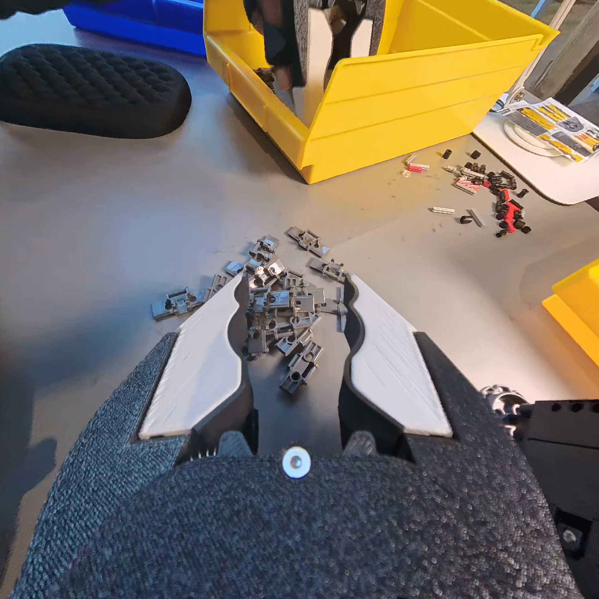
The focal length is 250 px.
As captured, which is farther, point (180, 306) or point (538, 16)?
point (538, 16)

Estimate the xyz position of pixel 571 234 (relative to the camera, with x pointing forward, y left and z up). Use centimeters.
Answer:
(27.1, -29.3, 7.0)

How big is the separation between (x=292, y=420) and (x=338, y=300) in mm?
91

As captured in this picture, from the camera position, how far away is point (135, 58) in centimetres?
28.0

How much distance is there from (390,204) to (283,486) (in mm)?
265

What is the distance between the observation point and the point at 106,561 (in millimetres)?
39

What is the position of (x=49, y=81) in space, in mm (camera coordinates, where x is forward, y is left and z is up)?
(241, 240, 209)

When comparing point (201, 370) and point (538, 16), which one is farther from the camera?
point (538, 16)

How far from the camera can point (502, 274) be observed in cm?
23.1

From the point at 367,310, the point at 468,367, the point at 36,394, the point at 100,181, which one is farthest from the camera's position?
the point at 100,181

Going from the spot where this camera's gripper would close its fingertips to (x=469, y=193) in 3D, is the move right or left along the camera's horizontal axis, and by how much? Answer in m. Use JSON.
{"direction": "right", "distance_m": 0.190}

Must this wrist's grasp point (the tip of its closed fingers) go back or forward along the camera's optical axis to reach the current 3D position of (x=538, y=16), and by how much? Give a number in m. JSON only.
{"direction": "forward", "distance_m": 2.382}

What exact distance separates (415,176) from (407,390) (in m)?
0.287

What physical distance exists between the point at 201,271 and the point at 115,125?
18.2 cm

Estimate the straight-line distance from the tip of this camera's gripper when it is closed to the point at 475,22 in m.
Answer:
0.398

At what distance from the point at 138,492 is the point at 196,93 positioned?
1.288 feet

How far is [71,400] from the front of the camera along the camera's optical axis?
14.3 centimetres

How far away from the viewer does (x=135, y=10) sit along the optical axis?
30.3 centimetres

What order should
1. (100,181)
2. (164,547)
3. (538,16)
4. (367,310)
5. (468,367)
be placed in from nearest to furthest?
1. (164,547)
2. (367,310)
3. (468,367)
4. (100,181)
5. (538,16)

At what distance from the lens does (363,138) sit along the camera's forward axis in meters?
0.232

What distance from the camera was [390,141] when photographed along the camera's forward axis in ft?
0.848

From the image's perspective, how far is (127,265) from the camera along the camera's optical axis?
186mm

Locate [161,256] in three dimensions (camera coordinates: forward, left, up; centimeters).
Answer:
(19.4, 10.6, 3.3)

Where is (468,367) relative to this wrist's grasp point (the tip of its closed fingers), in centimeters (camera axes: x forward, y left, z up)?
(3.1, -12.4, -6.4)

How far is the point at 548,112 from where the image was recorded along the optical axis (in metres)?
0.400

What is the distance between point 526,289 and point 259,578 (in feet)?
0.942

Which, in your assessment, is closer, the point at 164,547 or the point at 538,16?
the point at 164,547
